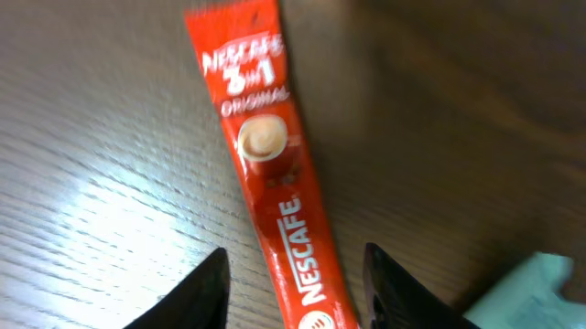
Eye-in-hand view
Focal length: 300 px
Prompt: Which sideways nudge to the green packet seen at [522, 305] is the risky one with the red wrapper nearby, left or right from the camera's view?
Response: Left

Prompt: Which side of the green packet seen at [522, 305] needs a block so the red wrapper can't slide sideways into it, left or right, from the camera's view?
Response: Left

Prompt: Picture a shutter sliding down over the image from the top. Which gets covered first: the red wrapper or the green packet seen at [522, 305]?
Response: The red wrapper

